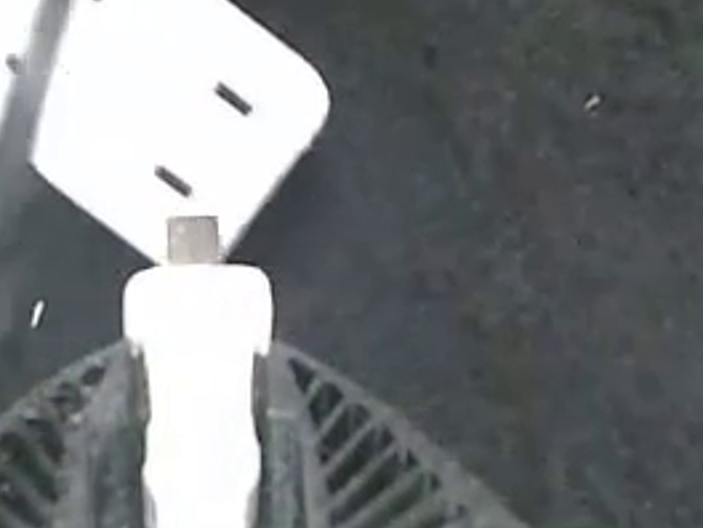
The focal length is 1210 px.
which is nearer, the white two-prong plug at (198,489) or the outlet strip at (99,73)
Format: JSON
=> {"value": "white two-prong plug"}
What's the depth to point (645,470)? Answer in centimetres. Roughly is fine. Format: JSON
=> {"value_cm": 16}
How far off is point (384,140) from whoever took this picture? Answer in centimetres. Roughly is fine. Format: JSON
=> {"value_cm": 16}
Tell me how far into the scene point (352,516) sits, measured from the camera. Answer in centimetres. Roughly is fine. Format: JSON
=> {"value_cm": 10}
